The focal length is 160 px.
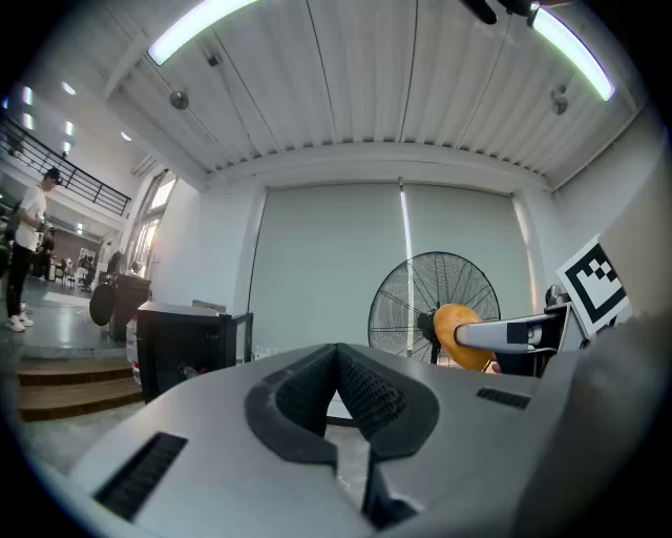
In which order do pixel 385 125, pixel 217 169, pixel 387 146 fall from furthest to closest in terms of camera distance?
pixel 217 169
pixel 387 146
pixel 385 125

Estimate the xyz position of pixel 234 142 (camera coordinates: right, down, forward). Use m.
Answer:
(-1.368, -1.703, 1.634)

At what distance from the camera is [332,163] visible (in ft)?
5.99

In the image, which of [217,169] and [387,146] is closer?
[387,146]

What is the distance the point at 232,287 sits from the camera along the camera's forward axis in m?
1.66

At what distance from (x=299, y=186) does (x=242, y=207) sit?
0.86m

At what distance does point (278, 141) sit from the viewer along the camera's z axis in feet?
5.66

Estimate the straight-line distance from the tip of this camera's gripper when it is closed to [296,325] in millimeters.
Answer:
1766

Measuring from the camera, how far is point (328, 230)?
1.89 meters

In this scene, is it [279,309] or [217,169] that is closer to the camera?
[279,309]

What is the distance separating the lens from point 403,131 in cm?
152.1

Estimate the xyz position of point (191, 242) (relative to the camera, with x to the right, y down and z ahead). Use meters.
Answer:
(-2.221, -0.378, 1.970)

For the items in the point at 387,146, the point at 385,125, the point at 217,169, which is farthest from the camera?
the point at 217,169

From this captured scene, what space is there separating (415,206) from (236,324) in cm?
213.2

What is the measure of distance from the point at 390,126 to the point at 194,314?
2.48m

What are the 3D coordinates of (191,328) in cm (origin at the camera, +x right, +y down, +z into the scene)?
(-81.0, 35.1, 68.8)

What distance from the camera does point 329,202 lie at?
1.98 metres

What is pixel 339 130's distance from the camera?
1.61 m

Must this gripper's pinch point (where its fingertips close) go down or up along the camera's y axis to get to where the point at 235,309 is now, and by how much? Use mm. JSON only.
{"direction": "down", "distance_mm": 444}

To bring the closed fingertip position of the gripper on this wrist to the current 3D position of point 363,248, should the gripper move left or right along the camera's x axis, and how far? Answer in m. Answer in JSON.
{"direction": "right", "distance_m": 0.324}

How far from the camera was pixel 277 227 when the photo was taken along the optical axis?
2016 millimetres

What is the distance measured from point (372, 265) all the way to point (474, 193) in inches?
73.84

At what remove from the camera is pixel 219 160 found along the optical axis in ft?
6.25

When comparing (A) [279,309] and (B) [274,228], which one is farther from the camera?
(B) [274,228]

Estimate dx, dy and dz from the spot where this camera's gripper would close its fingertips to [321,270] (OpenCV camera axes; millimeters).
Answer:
(-154, -7, 1690)

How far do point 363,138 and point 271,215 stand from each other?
1.61 m

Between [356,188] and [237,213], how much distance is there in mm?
1627
